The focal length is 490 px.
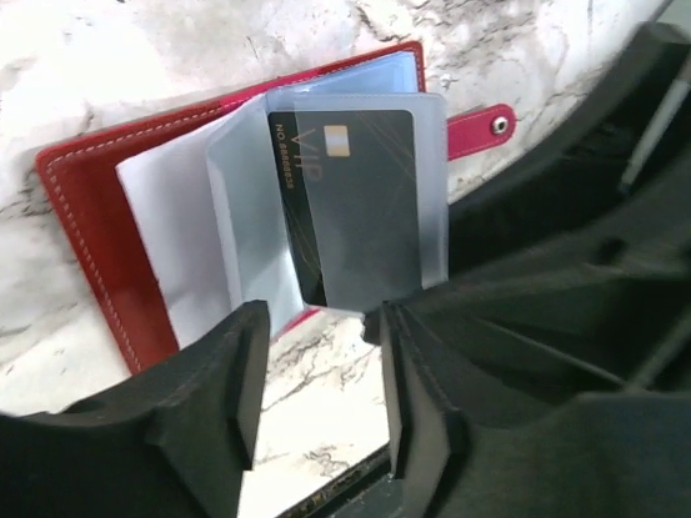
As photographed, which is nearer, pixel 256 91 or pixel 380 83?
pixel 256 91

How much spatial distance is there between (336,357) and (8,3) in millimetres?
192

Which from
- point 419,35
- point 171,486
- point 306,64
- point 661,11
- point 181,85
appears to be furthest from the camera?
point 661,11

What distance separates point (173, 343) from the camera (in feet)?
0.588

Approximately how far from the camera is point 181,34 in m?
0.152

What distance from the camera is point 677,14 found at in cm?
34.0

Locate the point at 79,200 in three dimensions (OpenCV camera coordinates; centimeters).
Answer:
(-7.8, -1.7, 14.2)

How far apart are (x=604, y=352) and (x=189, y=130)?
147 millimetres

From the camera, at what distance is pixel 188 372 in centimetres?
9.1

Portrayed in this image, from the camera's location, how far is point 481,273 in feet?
0.480

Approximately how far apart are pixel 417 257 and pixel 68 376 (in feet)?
0.421

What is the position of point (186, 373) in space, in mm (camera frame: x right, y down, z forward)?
(-29, 21, 90)

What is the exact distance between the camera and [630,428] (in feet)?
0.113

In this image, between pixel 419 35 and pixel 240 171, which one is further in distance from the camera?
pixel 419 35

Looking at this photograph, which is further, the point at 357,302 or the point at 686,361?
the point at 357,302

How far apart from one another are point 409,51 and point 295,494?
0.765 ft

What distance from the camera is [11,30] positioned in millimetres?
125

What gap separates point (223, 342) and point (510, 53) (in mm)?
228

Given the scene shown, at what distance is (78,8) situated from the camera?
0.133 metres

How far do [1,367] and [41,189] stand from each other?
2.29 inches

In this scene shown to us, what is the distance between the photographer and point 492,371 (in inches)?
6.41

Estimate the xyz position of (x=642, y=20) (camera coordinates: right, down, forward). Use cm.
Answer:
(21.0, -16.9, 34.0)

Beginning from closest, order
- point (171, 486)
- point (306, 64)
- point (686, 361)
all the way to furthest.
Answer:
1. point (171, 486)
2. point (686, 361)
3. point (306, 64)
